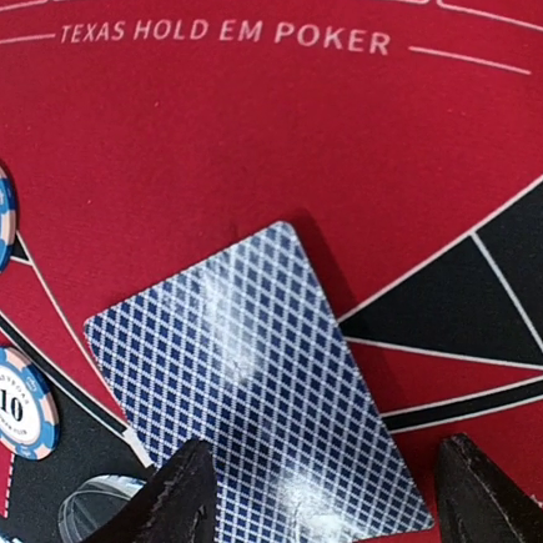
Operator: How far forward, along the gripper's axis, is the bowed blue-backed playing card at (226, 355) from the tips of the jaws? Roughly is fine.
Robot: Roughly 11 millimeters
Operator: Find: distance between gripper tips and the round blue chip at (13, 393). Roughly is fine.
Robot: Roughly 99 millimeters
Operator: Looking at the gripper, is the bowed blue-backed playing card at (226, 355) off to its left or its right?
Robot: Left
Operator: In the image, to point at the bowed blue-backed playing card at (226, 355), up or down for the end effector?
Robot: Up
